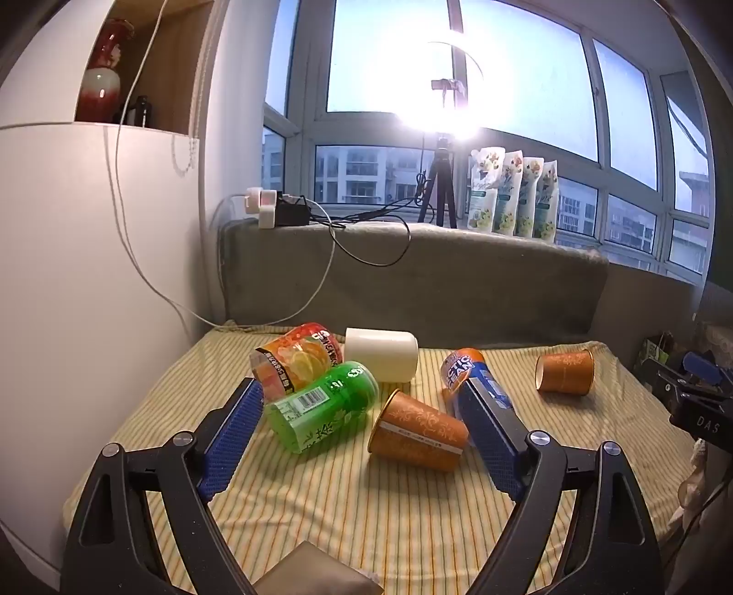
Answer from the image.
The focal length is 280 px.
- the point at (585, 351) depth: 323 mm.
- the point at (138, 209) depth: 314 mm.
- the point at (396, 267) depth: 490 mm.
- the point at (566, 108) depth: 931 mm.
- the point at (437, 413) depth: 248 mm.
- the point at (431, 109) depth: 484 mm.
